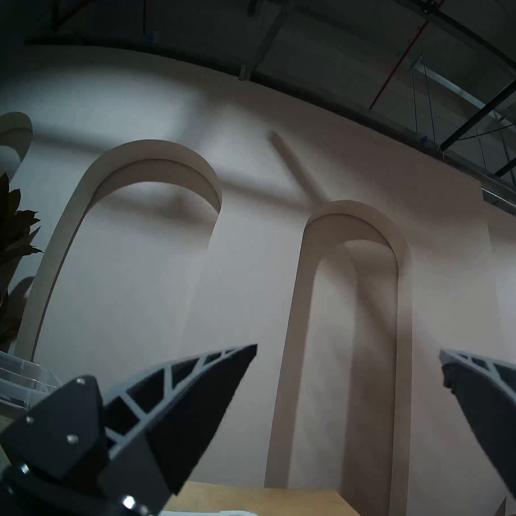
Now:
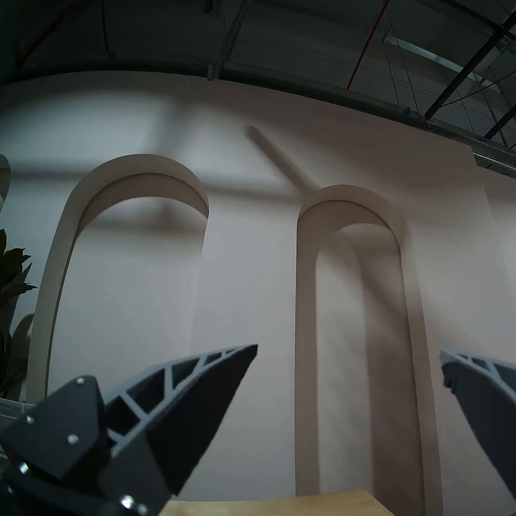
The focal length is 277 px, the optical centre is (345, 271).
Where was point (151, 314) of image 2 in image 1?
[149, 296]
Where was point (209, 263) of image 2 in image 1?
[213, 256]
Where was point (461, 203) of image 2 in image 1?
[463, 235]
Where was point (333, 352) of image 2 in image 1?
[320, 360]
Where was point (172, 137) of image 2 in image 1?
[196, 129]
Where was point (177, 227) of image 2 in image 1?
[188, 216]
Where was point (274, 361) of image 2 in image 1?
[263, 364]
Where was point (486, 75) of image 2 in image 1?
[506, 115]
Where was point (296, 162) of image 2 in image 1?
[312, 172]
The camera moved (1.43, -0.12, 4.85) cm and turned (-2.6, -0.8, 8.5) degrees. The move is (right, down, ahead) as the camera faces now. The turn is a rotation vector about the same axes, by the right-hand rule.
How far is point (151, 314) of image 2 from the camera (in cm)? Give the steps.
Same point in image 1: (149, 296)
Lens distortion: too large to triangulate
Depth by eye ≈ 136.3 cm
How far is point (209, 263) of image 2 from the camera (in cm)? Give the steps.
Same point in image 1: (213, 256)
Lens distortion: small
Without the rotation = (213, 256) rotated by (2.6, 0.8, -8.5) degrees = (216, 263)
Parallax in x = 216 − 209 = 7 px, too small to triangulate
Depth by eye ≈ 139.0 cm
